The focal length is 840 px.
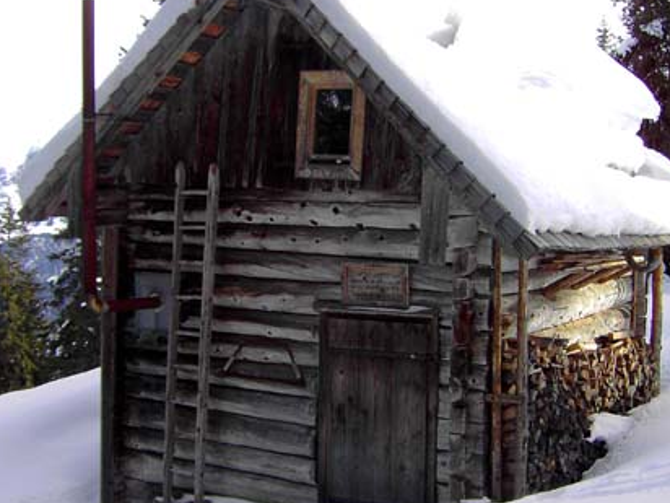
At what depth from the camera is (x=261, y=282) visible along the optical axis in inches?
374

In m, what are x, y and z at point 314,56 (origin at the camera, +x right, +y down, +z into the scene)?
(-0.22, -2.11, 8.98)

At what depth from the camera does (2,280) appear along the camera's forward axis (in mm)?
38027

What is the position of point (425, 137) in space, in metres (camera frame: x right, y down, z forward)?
(0.84, -1.06, 7.82)

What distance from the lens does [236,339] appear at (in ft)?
31.5

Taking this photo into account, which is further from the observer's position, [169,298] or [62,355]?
[62,355]

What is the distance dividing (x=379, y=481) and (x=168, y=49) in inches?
202

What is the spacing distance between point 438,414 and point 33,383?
3458cm

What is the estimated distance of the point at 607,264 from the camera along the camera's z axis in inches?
466

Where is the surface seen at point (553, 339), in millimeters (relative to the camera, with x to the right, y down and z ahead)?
(2485, 998, 9686)

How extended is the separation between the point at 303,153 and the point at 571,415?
14.9 feet

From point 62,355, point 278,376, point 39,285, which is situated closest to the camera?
point 278,376

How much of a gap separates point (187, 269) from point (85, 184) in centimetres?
151

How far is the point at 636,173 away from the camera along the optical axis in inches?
511

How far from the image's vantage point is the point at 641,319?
13845mm

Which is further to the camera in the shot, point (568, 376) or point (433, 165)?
point (568, 376)

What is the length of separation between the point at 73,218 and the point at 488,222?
4913 millimetres

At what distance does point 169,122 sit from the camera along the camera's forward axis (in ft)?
32.0

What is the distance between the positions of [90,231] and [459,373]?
168 inches

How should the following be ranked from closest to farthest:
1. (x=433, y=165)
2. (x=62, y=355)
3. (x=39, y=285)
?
(x=433, y=165), (x=62, y=355), (x=39, y=285)

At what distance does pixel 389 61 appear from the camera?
789 cm

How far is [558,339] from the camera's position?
392 inches

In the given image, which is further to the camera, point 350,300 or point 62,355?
point 62,355
